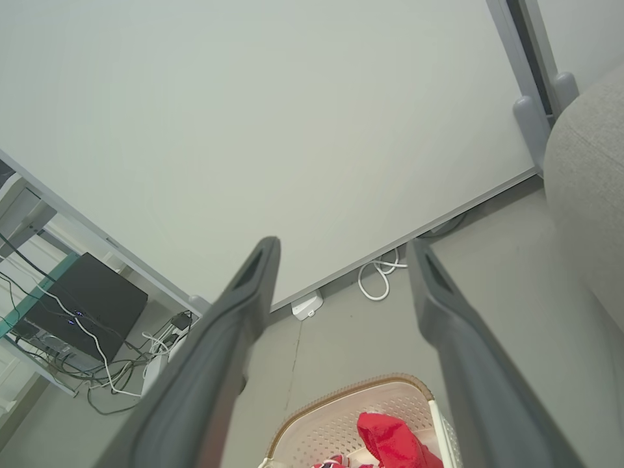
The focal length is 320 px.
Can you tell how far the black box at column 82, row 305 is from the camera?
(1) 102.4 cm
(2) 58.8 cm
(3) 178.3 cm
(4) 310.3 cm
Answer: (3) 178.3 cm
If I drew a straight line from the basket at column 348, row 405 to pixel column 97, row 114, how long would it be?
(1) 150.9 cm
(2) 72.0 cm
(3) 104.2 cm
Answer: (2) 72.0 cm
From where this photo was taken, how far away is the basket at column 348, row 405?
(1) 50.0 cm
(2) 26.9 cm
(3) 14.5 cm
Answer: (1) 50.0 cm
From this vantage point, how far off is pixel column 543, row 385?
(1) 85.4 cm
(2) 43.8 cm
(3) 166.3 cm
(4) 324.0 cm
Answer: (2) 43.8 cm
Please determine how far apart pixel column 543, row 385 and pixel column 27, row 341 are.
(1) 102.6 cm
(2) 210.6 cm
Answer: (2) 210.6 cm
Depth to pixel column 132, row 376, please.
(1) 543.5 cm
(2) 144.2 cm
(3) 279.9 cm
(4) 74.2 cm
Answer: (2) 144.2 cm
What distance separates pixel column 97, row 114 from the camera?
(1) 237.5 cm
(2) 65.8 cm
(3) 125.0 cm
(4) 34.6 cm
Answer: (2) 65.8 cm
What distance is pixel column 377, row 115 from the camera at?
(1) 31.3 cm
(2) 61.2 cm
Answer: (2) 61.2 cm
